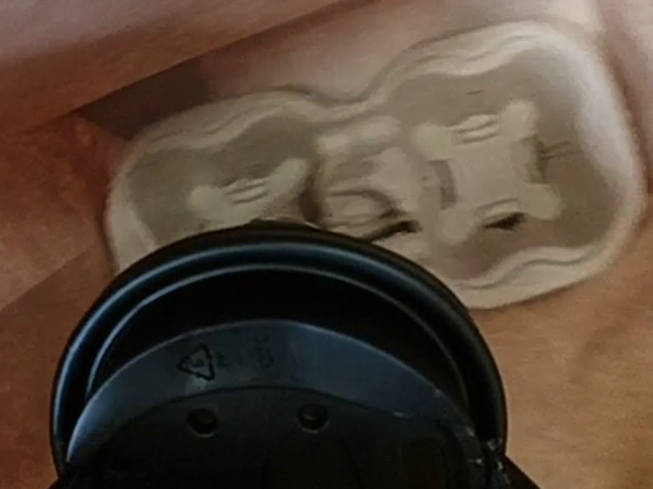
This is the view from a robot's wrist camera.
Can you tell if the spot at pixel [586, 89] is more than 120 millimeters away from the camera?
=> yes
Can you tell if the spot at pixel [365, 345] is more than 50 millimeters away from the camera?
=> yes
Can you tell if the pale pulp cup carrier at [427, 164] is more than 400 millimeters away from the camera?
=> no
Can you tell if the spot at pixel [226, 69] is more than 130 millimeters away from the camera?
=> yes
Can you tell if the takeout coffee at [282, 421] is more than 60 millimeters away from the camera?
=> yes
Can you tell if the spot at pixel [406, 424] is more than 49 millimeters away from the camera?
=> yes
